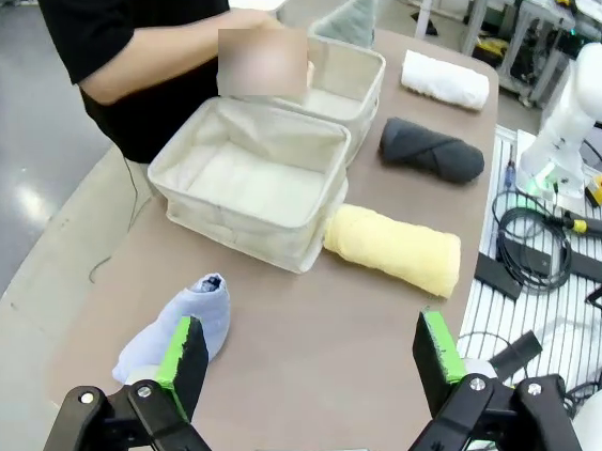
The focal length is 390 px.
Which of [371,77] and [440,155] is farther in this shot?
[371,77]

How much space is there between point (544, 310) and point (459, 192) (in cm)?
35.1

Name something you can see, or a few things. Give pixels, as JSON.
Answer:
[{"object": "light blue cone", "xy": [171, 325]}]

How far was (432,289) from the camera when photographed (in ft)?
1.899

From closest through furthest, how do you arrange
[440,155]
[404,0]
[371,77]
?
[440,155] < [371,77] < [404,0]

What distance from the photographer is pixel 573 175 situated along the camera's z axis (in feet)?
2.771

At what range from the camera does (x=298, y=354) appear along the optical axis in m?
0.562

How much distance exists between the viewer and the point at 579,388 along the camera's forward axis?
2.029ft

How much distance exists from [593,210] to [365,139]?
27.97 inches

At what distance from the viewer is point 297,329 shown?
581 mm

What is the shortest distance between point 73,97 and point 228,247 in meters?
2.210

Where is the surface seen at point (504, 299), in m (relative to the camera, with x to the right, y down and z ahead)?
(0.444, 0.164, 0.758)

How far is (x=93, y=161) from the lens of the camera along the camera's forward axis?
6.074 ft

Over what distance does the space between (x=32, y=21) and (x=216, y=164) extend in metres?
3.771

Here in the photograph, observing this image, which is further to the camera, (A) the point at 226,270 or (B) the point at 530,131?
(B) the point at 530,131

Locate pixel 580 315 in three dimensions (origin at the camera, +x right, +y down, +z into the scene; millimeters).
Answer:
(658, 216, 731)

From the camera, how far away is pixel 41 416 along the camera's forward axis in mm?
1200

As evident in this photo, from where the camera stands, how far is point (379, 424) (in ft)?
1.667
